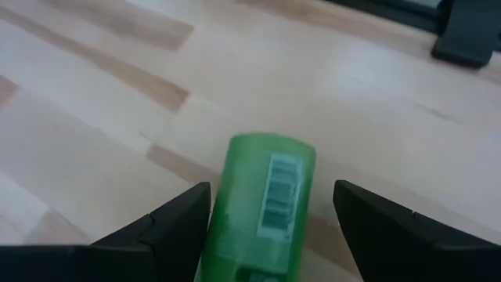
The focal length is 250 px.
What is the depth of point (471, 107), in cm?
13.1
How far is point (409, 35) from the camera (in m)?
0.15
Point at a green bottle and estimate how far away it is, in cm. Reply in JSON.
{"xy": [258, 222], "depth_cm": 9.0}
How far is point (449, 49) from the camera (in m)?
0.14
